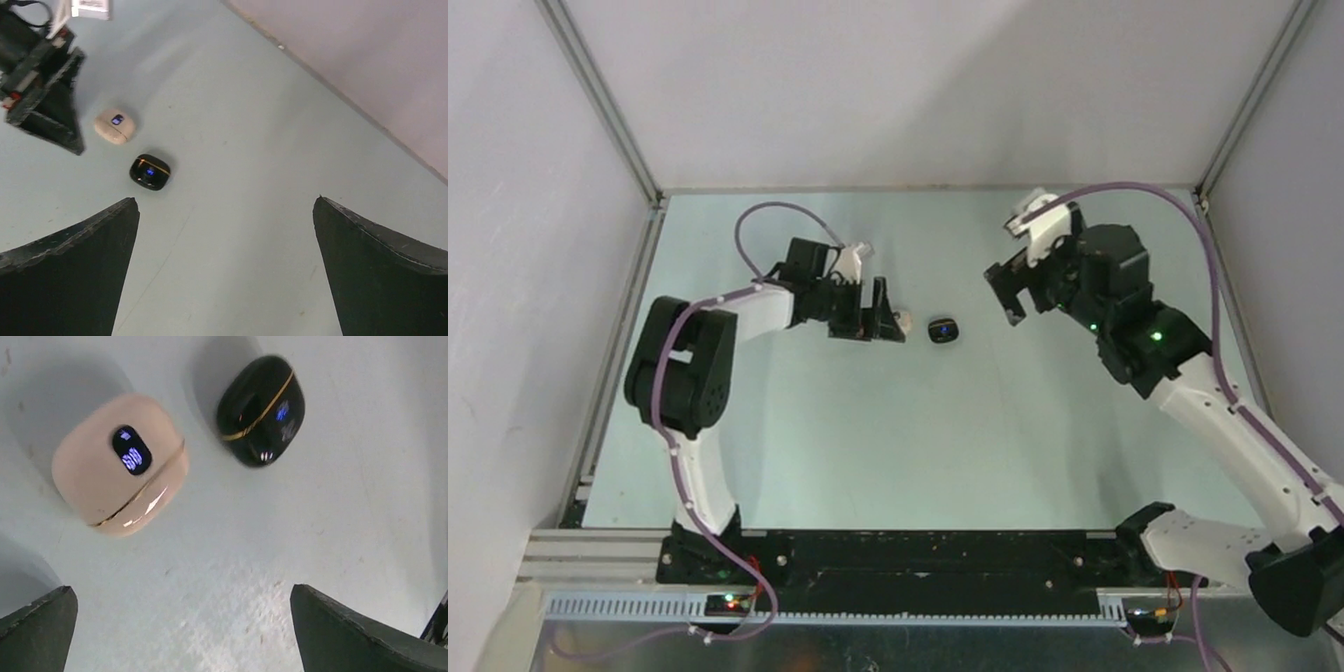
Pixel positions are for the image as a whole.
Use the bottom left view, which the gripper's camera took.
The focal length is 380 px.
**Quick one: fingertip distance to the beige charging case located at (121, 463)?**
55 millimeters.

